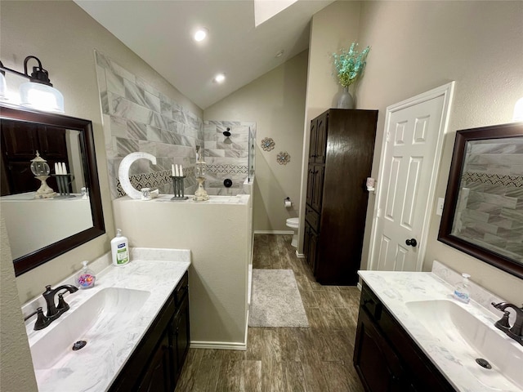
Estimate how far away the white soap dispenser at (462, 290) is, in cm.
128.3
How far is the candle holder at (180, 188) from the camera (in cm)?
173.1
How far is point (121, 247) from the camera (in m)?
1.588
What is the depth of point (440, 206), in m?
1.601
